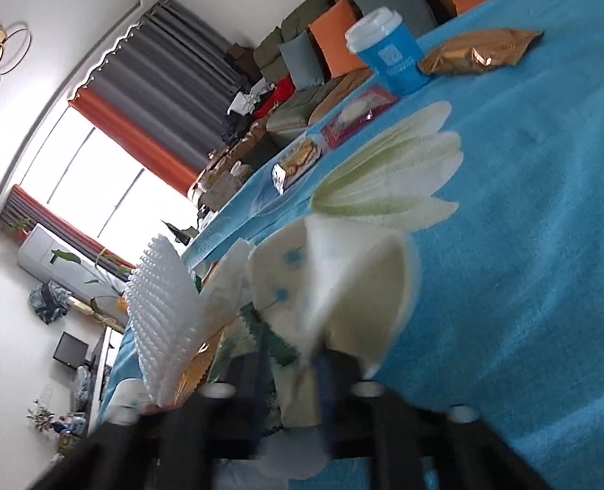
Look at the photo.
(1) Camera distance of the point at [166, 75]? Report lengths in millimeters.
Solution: 3218 mm
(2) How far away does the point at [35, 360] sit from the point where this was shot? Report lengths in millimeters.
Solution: 1872 mm
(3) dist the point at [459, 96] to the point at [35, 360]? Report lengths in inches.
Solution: 127.0 in
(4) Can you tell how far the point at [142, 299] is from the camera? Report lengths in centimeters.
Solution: 19.4 cm
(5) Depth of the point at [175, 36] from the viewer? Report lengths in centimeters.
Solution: 309.5 cm
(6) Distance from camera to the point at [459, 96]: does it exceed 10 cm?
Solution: yes
